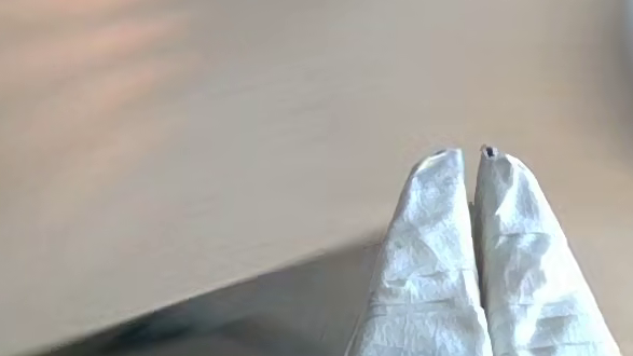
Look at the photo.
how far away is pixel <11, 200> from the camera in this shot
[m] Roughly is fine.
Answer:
about 0.46 m
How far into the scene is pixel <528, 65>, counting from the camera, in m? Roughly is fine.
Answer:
about 0.42 m
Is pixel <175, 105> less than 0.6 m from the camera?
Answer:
yes
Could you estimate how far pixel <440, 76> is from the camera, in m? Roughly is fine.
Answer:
about 0.43 m
